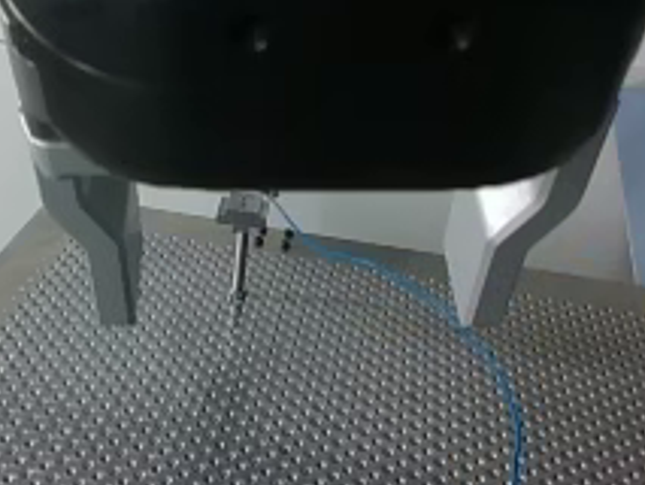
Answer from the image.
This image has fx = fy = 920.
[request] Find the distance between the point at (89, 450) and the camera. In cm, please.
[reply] Somewhere near 68.4 cm.
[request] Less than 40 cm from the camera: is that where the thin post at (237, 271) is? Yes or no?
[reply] no
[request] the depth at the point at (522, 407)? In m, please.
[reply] It's about 0.809 m away.
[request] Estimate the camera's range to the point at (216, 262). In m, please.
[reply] The camera is 0.959 m from the point at (216, 262).
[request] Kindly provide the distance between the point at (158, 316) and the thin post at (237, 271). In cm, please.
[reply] About 9.2 cm apart.
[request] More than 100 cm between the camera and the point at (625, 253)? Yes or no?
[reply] yes
